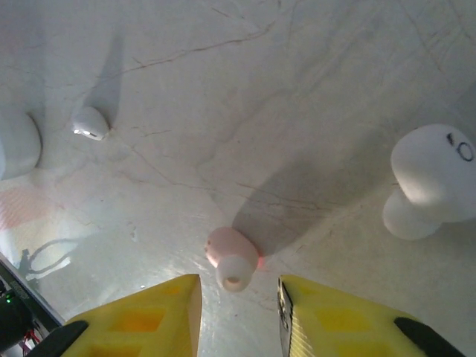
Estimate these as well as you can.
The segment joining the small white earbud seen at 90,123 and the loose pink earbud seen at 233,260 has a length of 10.0 cm.
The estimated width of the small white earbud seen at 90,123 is 1.8 cm.
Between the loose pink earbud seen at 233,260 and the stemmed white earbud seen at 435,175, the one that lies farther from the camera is the loose pink earbud.
